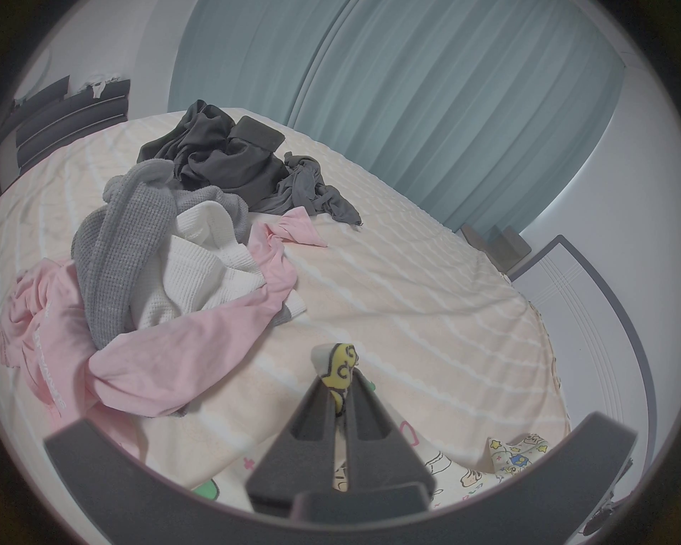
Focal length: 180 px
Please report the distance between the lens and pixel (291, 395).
roughly 6.4 inches
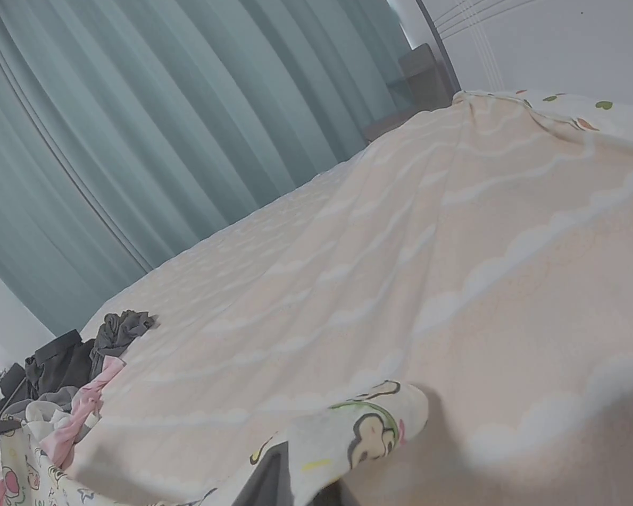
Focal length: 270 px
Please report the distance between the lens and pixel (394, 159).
roughly 15.1 inches
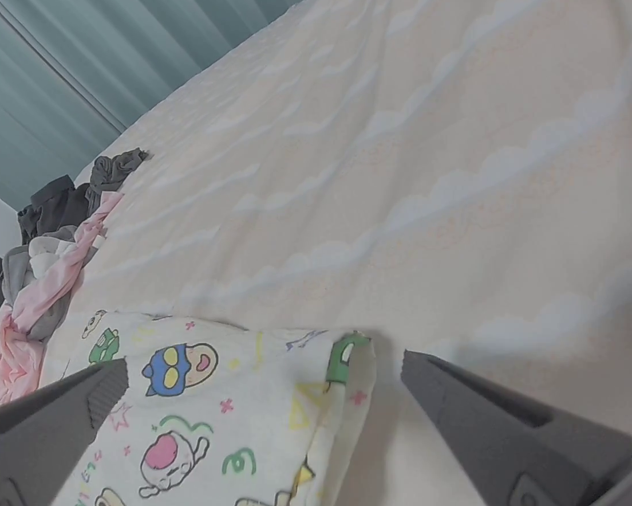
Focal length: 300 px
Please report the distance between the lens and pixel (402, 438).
roughly 4.9 inches
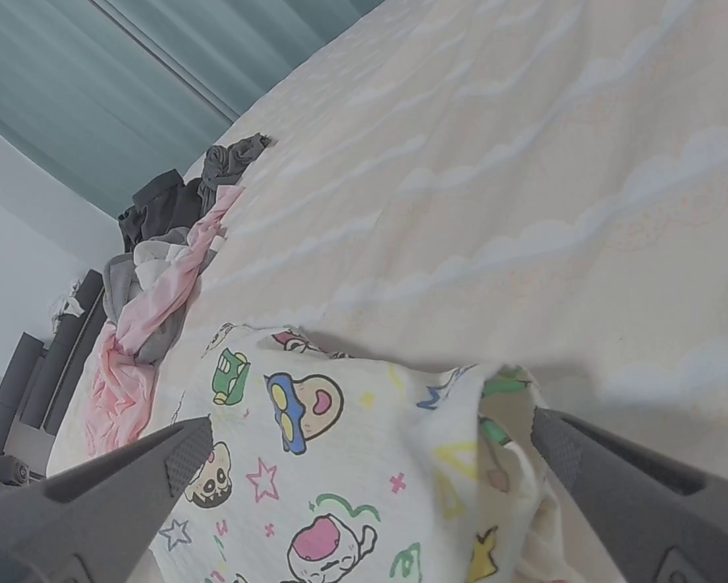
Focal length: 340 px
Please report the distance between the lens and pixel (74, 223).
roughly 80.8 inches
